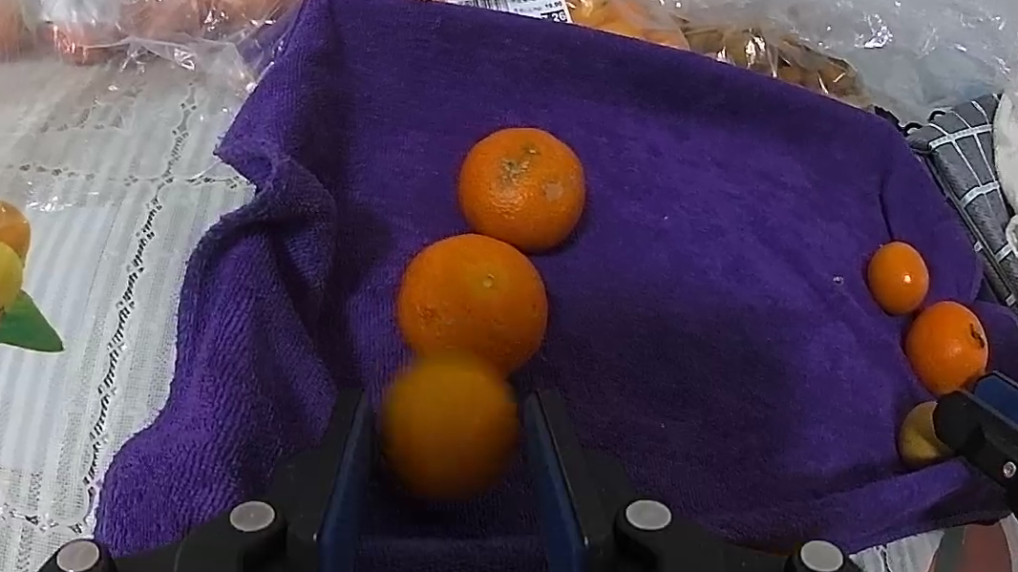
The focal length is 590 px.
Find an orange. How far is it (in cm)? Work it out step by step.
Pixel: (518, 181)
Opposite edges: (463, 162), (581, 210)
Size in the image = sqrt((581 - 463)**2 + (210 - 162)**2) = 127 px
Actual size ~ 4.0 cm
Distance = focal length * actual size / size in the image = 590 * 4.0 / 127 = 18.6 cm
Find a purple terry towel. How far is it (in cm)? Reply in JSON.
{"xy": [720, 345], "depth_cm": 18.4}
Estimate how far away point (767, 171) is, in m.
0.260
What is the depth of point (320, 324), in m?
0.150
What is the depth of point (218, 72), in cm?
19.9
